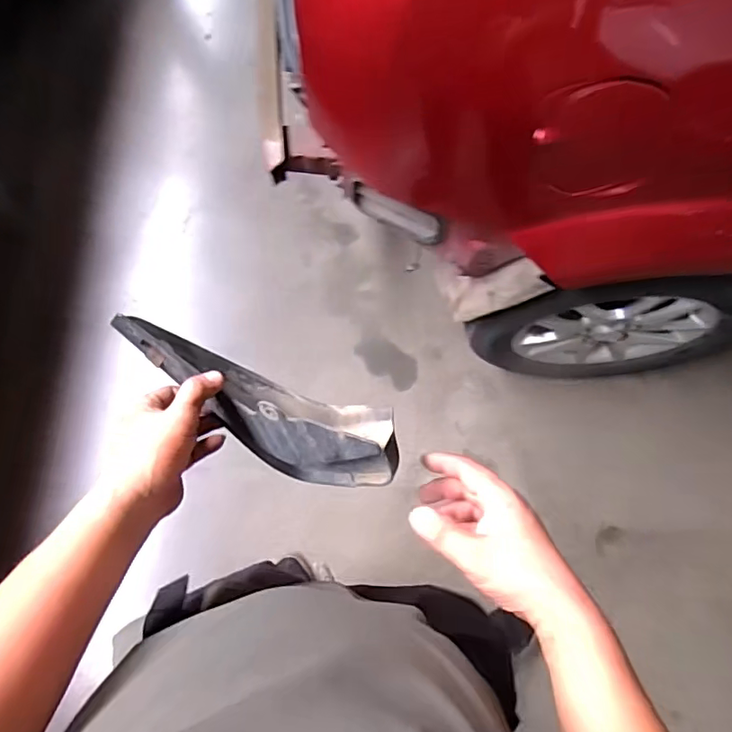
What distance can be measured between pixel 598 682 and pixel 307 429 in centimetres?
27.9

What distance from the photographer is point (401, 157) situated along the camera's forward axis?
3.294 ft

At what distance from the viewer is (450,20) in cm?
86.3

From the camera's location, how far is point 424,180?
3.425 feet

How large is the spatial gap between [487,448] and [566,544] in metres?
0.298

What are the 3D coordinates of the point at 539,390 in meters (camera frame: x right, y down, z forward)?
(0.490, 0.070, 1.461)

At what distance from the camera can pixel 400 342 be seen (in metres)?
1.469

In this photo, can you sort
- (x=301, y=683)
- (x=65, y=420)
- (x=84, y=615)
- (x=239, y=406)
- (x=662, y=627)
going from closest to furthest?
(x=301, y=683)
(x=84, y=615)
(x=239, y=406)
(x=662, y=627)
(x=65, y=420)

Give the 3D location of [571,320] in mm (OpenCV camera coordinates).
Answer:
(448, -99, 1126)

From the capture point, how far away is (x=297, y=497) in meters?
1.383

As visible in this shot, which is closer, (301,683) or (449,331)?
(301,683)

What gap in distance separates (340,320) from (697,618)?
118.4 cm

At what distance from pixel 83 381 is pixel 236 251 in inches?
24.82

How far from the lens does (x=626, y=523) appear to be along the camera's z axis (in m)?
1.281

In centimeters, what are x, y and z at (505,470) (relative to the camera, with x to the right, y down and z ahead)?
(36.6, 27.4, 135.0)

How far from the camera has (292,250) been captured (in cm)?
171.0

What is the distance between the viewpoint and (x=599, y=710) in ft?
1.121

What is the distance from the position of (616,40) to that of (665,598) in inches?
57.58

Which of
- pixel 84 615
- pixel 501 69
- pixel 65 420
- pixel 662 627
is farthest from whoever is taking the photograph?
pixel 65 420

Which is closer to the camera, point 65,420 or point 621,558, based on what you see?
point 621,558

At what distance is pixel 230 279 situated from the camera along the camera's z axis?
1.752 m

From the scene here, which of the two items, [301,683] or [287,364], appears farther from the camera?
[287,364]

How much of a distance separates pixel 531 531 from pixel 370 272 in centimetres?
127.5
